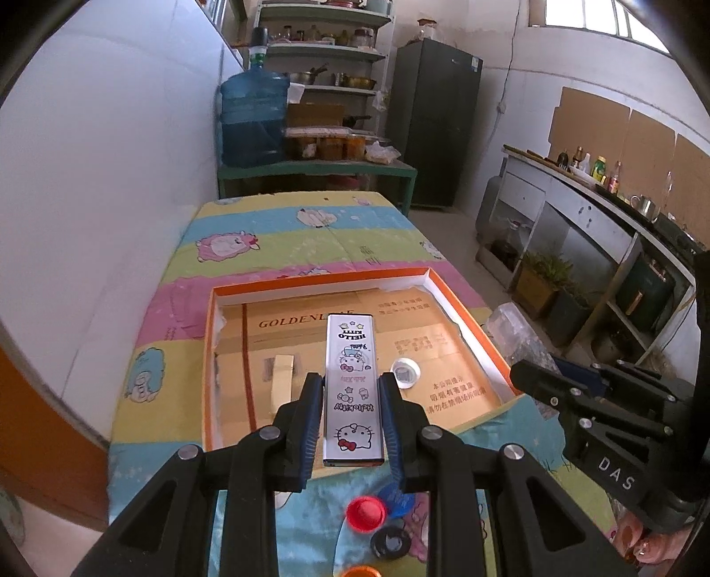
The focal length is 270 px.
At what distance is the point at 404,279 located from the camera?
0.382 m

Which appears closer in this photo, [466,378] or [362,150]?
[466,378]

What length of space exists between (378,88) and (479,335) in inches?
83.73

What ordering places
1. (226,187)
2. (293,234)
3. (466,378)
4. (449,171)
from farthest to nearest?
(449,171), (226,187), (293,234), (466,378)

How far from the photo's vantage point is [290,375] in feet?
0.782

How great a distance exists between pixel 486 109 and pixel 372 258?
2.227 m

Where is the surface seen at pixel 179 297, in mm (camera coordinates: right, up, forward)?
(-242, 18, 327)

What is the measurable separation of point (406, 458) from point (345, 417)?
0.048 metres

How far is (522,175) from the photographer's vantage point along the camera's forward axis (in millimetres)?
1080

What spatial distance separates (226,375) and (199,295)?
151mm

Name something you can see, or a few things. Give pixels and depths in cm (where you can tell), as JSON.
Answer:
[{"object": "small white ring", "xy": [405, 372]}, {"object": "red cap", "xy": [366, 513], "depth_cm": 16.5}, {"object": "Hello Kitty box", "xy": [353, 386], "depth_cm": 12.0}, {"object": "black cap", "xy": [391, 543], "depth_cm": 14.4}, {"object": "pale wooden block", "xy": [283, 377], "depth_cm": 23.5}, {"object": "orange-rimmed tray", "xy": [466, 306]}]

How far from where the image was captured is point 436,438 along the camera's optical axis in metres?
0.071

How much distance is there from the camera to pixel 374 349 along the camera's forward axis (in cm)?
13.4

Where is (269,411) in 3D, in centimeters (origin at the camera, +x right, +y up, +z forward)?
(-7.4, -9.1, 22.7)

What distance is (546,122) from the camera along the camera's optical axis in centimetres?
117.2

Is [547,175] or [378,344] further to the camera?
[547,175]

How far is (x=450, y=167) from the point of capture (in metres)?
1.945

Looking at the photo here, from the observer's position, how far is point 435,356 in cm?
29.6
